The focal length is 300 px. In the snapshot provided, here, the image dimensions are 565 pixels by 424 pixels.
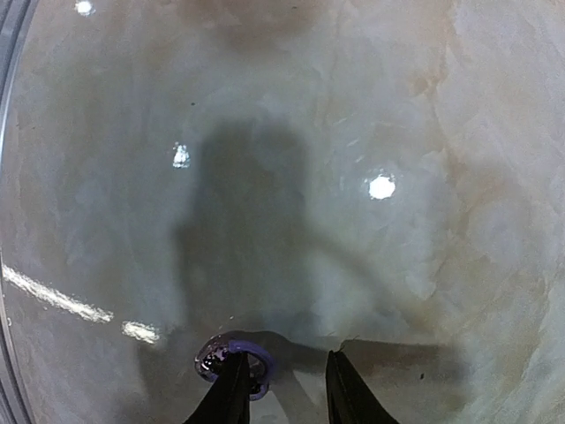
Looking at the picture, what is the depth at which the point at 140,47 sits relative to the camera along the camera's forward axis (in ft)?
0.328

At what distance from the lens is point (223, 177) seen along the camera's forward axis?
100mm

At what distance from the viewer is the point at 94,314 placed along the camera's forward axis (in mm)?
112

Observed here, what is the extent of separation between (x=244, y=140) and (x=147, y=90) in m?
0.045

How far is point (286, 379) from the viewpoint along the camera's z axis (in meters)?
0.103

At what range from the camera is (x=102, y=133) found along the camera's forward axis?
104mm

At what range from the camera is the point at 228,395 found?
0.066 meters

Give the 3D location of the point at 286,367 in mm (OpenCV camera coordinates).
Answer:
(1, 59, 103)

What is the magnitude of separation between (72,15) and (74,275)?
0.420 ft

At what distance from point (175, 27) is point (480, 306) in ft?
0.520

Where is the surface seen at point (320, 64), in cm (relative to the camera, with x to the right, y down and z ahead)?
(1.3, -4.9, 9.3)

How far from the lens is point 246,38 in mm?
95

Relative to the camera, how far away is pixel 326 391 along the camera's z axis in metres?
0.102

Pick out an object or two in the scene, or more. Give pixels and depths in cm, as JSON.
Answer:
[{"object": "silvery-lilac earbud", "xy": [214, 361], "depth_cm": 10.2}]

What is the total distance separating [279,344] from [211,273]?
3.6 cm

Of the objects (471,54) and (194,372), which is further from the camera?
(194,372)
